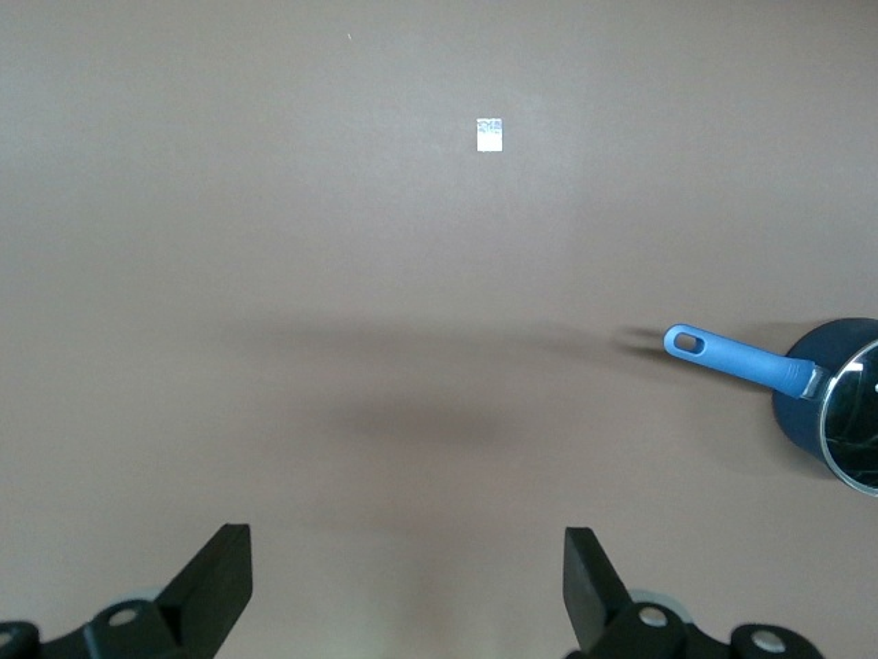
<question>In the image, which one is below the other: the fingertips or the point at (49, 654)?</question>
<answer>the point at (49, 654)</answer>
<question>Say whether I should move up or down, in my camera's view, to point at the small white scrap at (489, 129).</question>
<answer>up</answer>
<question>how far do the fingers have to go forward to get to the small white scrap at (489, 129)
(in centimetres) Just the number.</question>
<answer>37.4</answer>
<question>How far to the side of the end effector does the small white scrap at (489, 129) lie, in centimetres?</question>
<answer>5.4 to the right</answer>
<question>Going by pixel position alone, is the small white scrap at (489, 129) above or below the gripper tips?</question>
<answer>above</answer>
